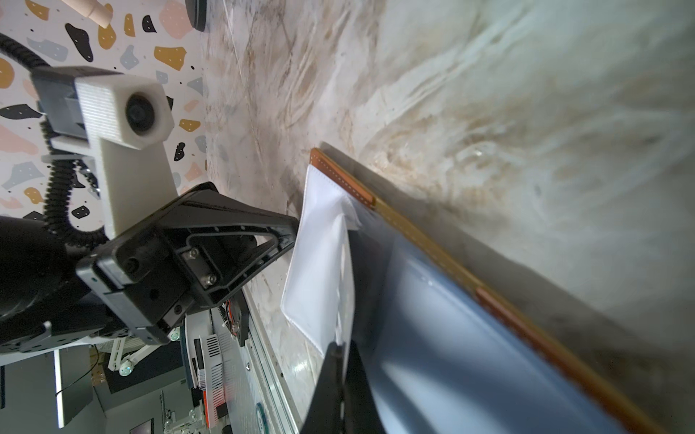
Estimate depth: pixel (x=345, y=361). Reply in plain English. Approximately 8.0 cm.
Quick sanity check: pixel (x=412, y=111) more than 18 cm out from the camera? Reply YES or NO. NO.
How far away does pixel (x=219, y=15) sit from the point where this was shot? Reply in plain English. Around 30.0 cm.
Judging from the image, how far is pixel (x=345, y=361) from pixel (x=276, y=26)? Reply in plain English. Roughly 19.2 cm in a straight line.
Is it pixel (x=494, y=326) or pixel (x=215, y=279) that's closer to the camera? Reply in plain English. Pixel (x=494, y=326) sits closer.
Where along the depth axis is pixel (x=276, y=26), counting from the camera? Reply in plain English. I'd say 16.7 cm.
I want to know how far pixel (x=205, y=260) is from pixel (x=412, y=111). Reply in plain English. Just about 15.0 cm.
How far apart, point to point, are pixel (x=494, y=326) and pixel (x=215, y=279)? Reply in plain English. 16.0 cm or so.
